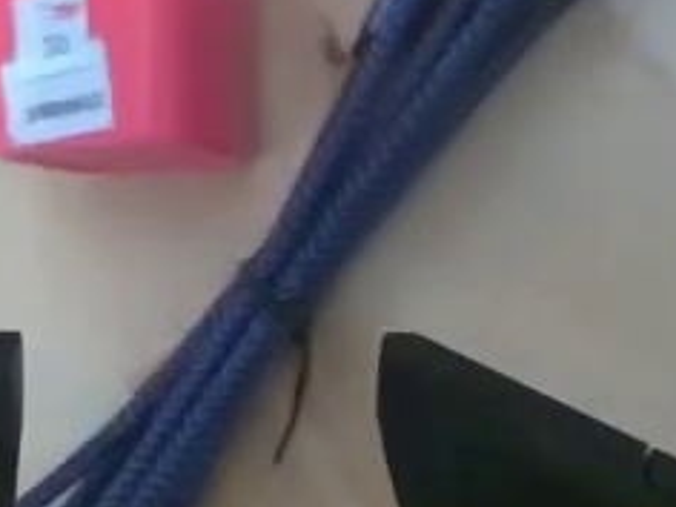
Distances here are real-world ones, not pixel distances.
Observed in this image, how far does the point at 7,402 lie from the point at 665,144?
89 mm

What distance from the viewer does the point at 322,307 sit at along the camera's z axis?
5.56 inches

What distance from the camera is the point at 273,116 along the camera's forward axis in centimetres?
14.4

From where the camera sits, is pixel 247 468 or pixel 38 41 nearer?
pixel 38 41

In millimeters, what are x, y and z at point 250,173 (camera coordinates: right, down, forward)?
(-14, -12, 145)

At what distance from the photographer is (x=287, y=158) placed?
143 millimetres

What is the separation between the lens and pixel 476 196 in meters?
0.136

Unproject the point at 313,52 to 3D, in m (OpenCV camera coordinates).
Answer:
(-0.004, -0.030, 0.143)

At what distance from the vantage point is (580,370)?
5.20 inches

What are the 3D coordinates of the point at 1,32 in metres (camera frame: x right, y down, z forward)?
(-0.046, -0.031, 0.122)

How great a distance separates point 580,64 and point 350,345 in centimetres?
4.9

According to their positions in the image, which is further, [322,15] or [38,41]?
[322,15]

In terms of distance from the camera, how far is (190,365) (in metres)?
0.129

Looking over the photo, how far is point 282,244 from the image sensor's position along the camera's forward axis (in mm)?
124

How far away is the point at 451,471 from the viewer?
94 millimetres

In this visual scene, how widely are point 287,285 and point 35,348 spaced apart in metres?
0.054

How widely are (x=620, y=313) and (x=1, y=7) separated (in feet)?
0.301

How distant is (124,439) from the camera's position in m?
0.131

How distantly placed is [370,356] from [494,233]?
24 millimetres
